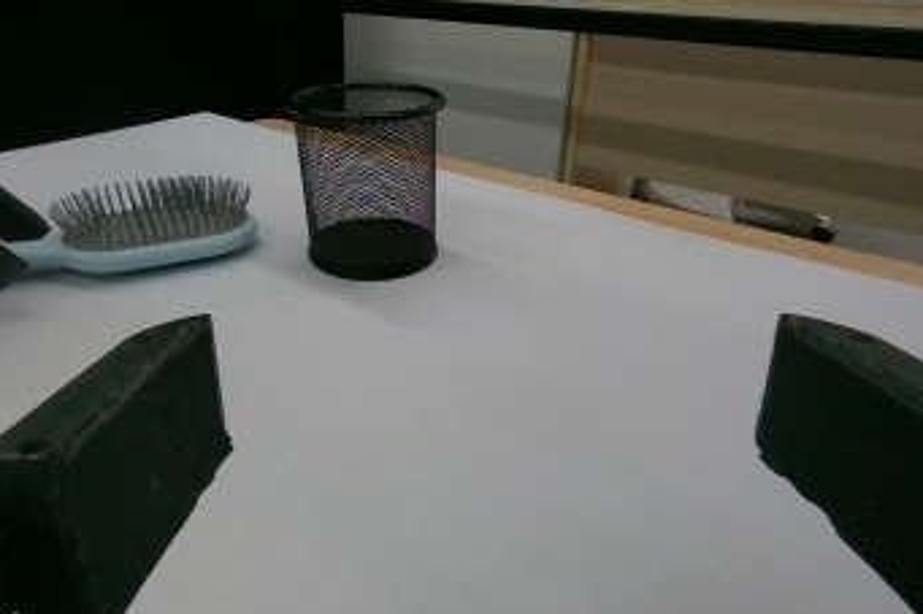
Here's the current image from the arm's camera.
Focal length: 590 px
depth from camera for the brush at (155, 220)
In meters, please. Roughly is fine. about 0.37 m
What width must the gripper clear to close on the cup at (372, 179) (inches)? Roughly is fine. about 3 in
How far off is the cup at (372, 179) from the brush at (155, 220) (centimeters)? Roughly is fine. about 15 cm
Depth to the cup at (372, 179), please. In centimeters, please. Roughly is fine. about 32 cm
